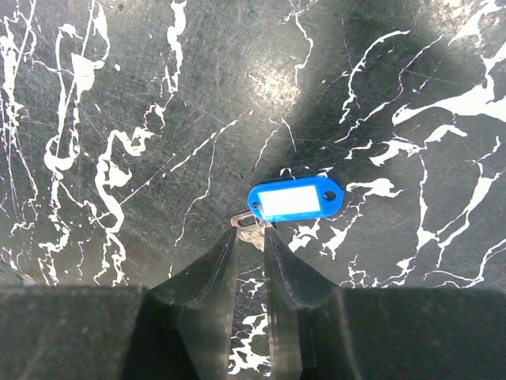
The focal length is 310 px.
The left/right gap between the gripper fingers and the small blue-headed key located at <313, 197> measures 3 centimeters to the right.
